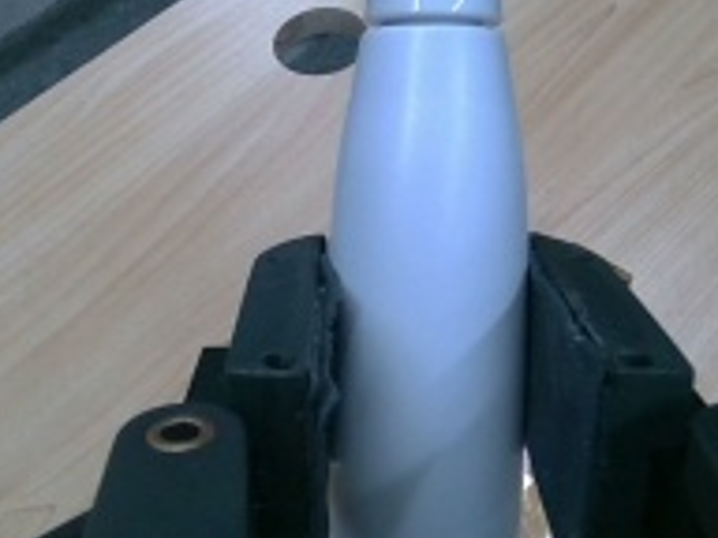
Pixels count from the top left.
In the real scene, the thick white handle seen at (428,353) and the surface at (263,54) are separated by 35.0 cm, point to point.
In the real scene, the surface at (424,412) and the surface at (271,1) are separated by 38.4 cm, point to point.
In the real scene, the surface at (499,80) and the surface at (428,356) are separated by 3.3 cm, point to point.
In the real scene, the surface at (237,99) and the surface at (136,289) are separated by 11.4 cm, point to point.
